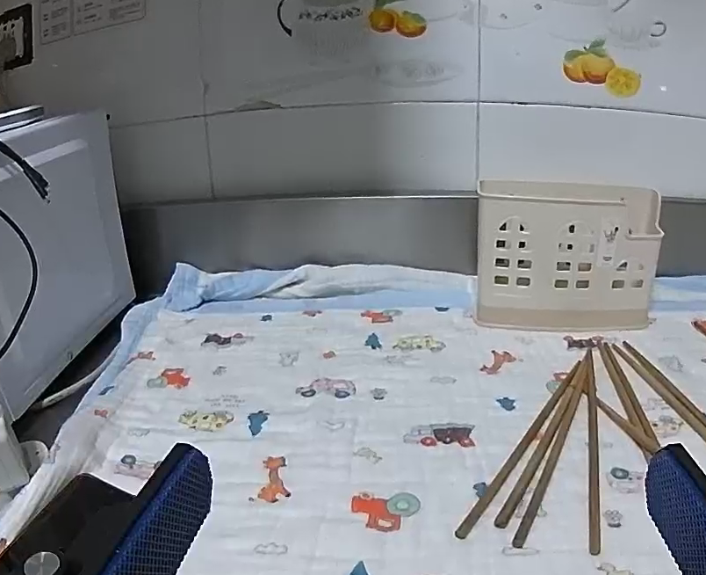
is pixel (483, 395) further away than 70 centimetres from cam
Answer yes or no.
No.

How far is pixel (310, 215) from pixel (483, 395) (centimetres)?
31.0 centimetres or so.

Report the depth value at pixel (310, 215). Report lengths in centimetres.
64.1 centimetres or so.

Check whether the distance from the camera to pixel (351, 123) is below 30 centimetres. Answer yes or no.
No.

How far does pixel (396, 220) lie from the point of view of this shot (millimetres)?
Estimated at 631 millimetres.

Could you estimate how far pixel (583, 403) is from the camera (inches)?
Around 16.5 inches.

